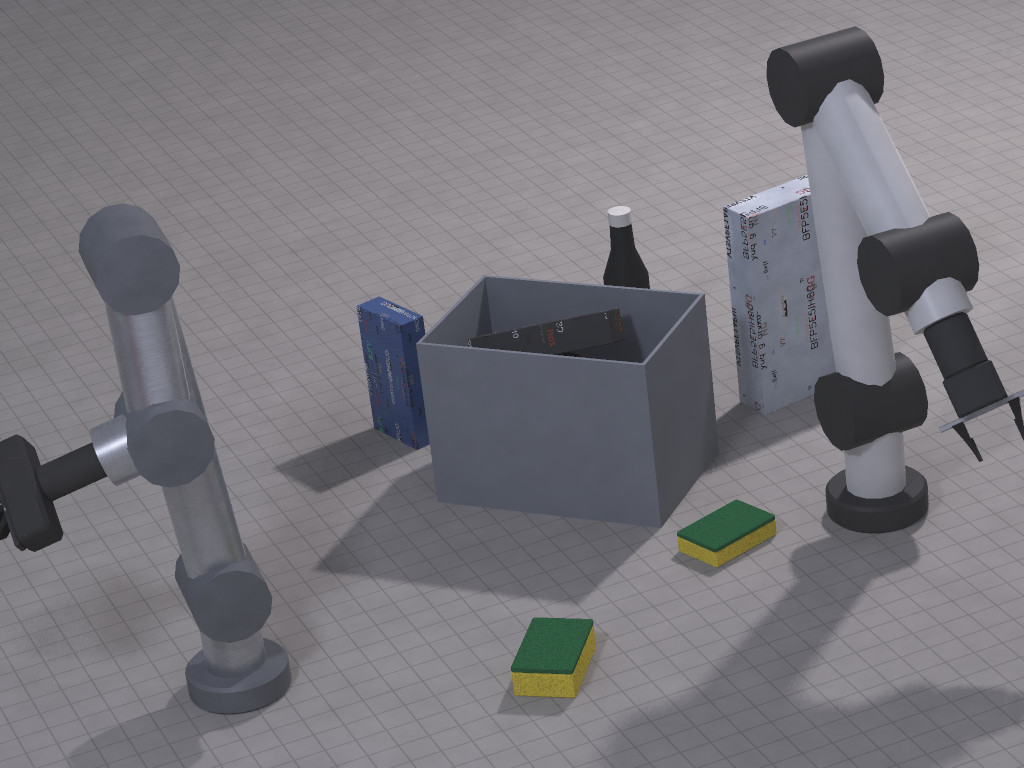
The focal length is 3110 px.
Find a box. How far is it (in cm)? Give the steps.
Position in the image: (394, 370)
Edges: (388, 301), (408, 445)
Size in pixels = √((408 − 388)² + (445 − 301)²) = 145 px
True size ≈ 19.1 cm
Depth = focal length × true size ÷ size in pixels = 3110 × 19.1 ÷ 145 = 409.7 cm
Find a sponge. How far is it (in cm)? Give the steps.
Position in the image: (553, 657)
Edges: (516, 656), (590, 658)
Size in pixels = √((590 − 516)² + (658 − 656)²) = 74 px
True size ≈ 8.4 cm
Depth = focal length × true size ÷ size in pixels = 3110 × 8.4 ÷ 74 = 353.0 cm
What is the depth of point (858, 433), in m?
3.618
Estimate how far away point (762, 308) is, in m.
3.922
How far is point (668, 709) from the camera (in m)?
3.386
